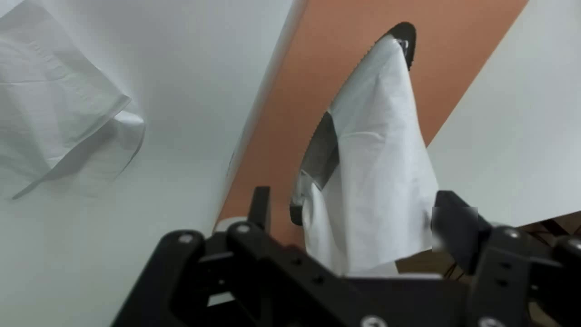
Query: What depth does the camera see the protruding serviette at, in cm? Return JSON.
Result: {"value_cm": 17.2}
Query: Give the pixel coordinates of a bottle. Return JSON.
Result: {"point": null}
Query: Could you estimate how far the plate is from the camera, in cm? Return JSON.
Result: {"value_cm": null}
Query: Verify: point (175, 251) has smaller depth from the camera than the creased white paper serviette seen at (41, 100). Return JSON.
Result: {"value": true}
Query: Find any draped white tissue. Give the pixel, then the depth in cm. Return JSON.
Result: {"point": [385, 195], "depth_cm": 16.3}
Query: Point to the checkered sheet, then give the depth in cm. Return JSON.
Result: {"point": null, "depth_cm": null}
